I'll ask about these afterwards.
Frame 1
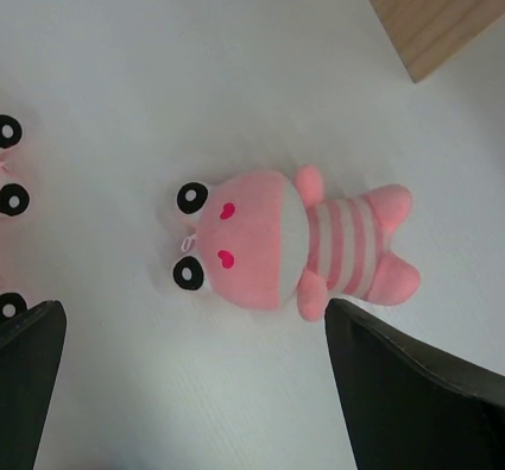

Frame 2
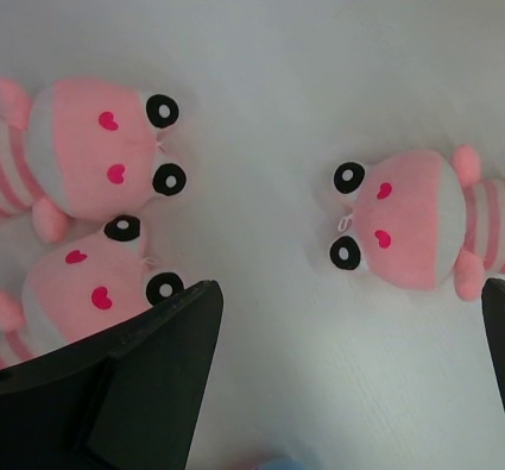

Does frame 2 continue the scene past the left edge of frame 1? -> yes
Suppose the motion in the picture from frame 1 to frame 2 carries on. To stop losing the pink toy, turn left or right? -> right
